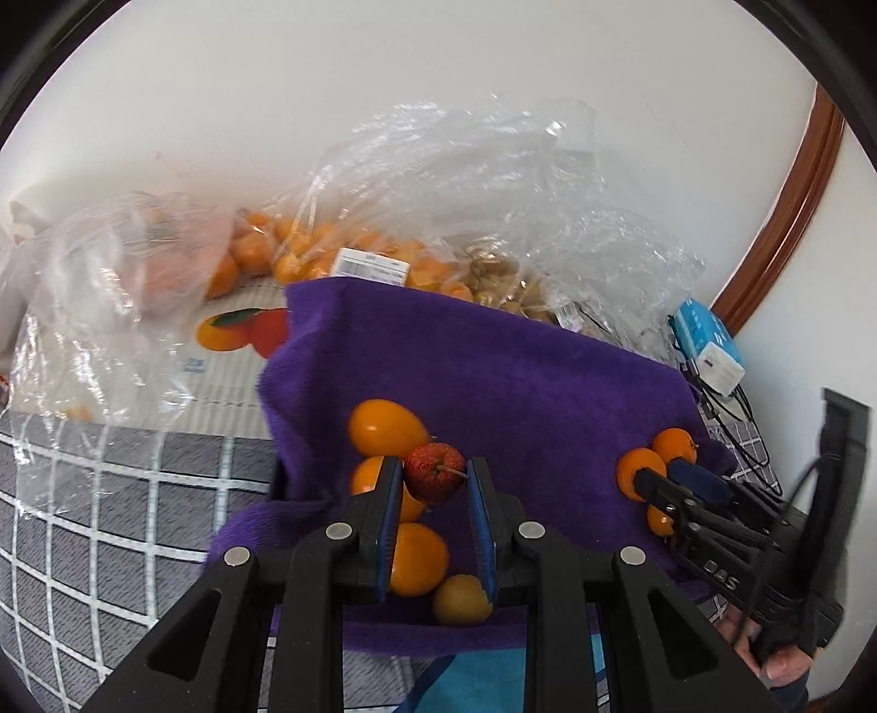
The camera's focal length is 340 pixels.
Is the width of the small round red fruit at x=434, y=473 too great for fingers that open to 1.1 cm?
Yes
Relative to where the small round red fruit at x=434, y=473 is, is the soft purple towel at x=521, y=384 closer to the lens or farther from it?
farther
